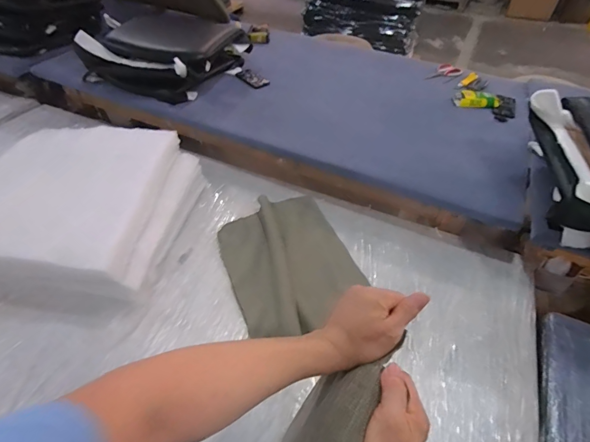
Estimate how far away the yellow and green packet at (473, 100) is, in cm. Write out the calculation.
Edges: (452, 99), (500, 101)
Physical size ≈ 19.3 cm
Size in pixels = √((500 − 452)² + (101 − 99)²) = 48 px
Focal length ≈ 370 px
Depth = focal length × physical size / size in pixels = 370 × 19.3 / 48 = 148.8 cm
